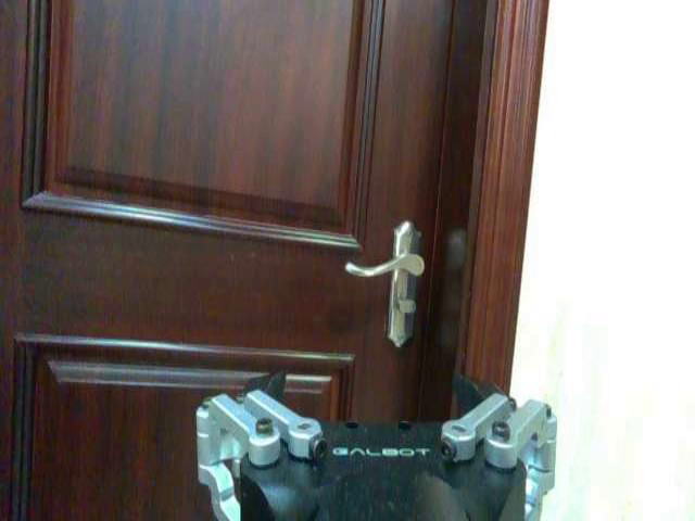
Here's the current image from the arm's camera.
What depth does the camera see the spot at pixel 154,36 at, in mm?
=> Roughly 475 mm.
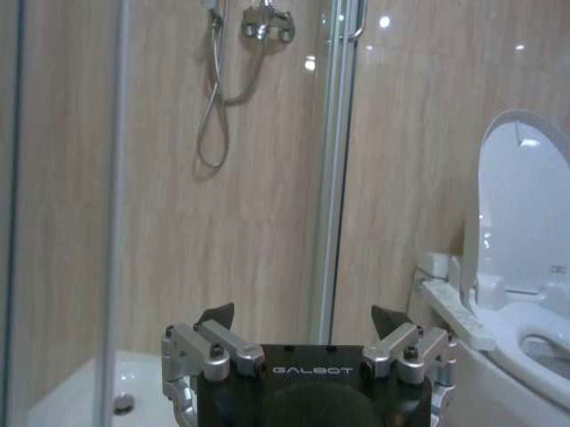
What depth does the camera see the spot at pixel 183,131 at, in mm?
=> Roughly 1119 mm.
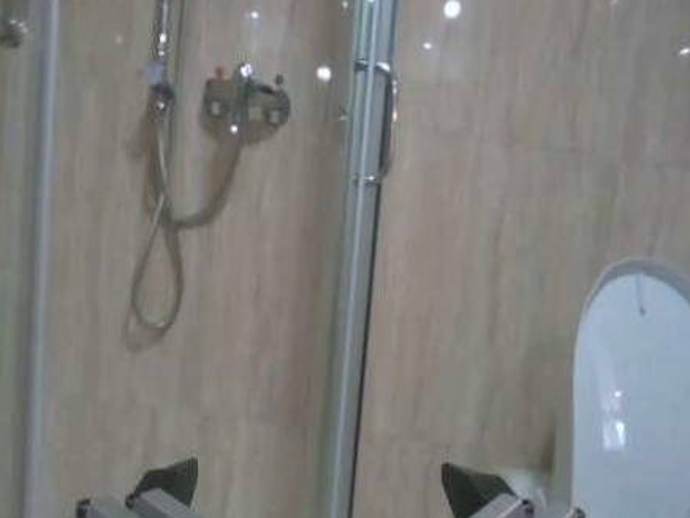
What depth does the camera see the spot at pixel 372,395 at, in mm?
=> Roughly 1266 mm.
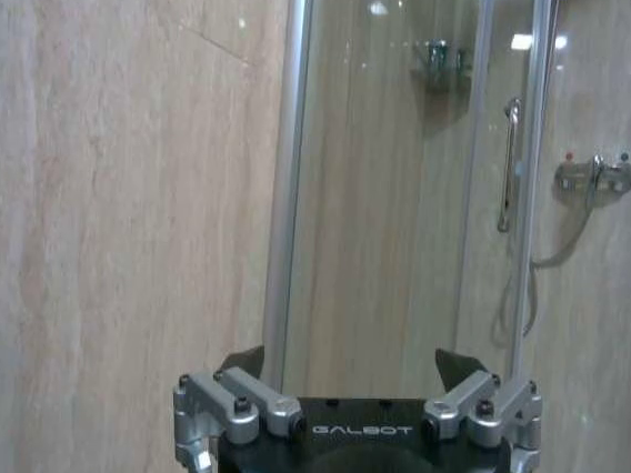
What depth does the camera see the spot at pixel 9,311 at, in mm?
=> Roughly 468 mm.
